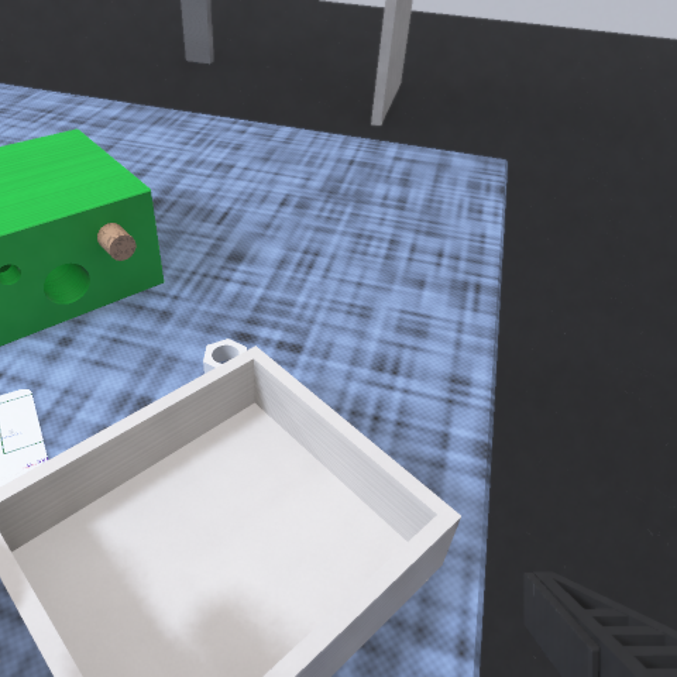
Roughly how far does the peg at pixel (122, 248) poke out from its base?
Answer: 0.4 in
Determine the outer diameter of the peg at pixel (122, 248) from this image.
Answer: 0.5 in
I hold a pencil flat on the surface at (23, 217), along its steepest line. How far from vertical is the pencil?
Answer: 90 deg
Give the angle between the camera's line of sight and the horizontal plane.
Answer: 41 deg
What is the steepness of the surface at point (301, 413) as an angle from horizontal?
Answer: 90 deg
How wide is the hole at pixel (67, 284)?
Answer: 0.8 in
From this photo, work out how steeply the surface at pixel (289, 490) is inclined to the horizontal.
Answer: 0 deg
